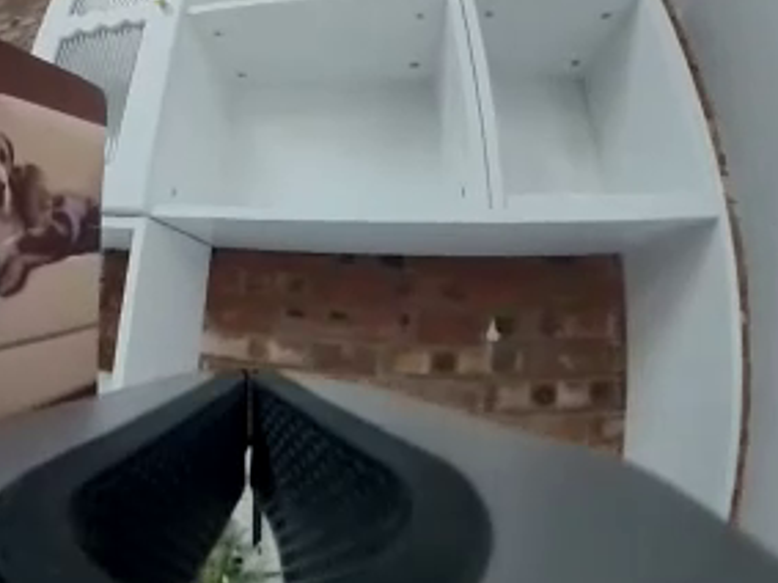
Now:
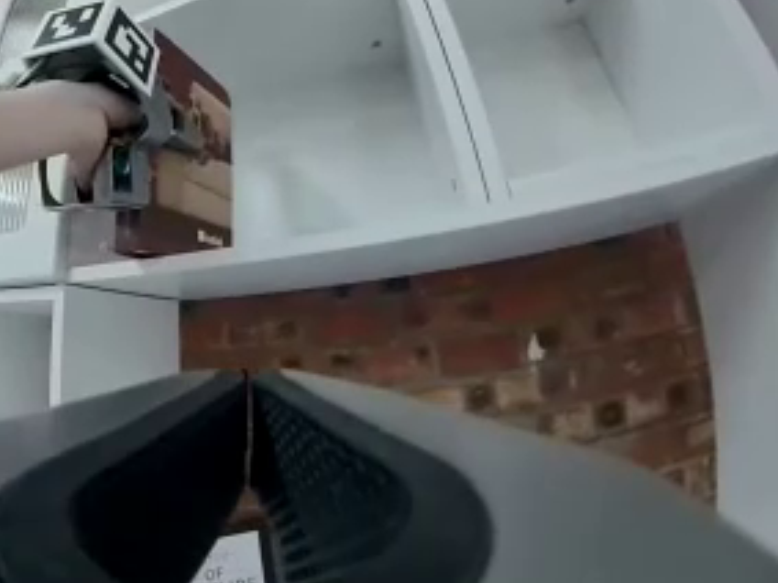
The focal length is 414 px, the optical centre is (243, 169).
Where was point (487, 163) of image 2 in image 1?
[493, 179]
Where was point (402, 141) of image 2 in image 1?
[420, 146]
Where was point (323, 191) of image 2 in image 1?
[347, 175]
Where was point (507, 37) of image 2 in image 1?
[518, 80]
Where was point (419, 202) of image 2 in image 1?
[424, 199]
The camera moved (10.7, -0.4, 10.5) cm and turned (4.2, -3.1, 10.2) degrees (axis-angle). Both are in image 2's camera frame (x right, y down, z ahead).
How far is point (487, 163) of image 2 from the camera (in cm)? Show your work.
Same point in image 1: (493, 179)
Lens distortion: too large to triangulate
Depth ≈ 28.5 cm
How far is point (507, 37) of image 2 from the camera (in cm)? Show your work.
Same point in image 1: (518, 80)
Lens distortion: too large to triangulate
Depth ≈ 54.9 cm
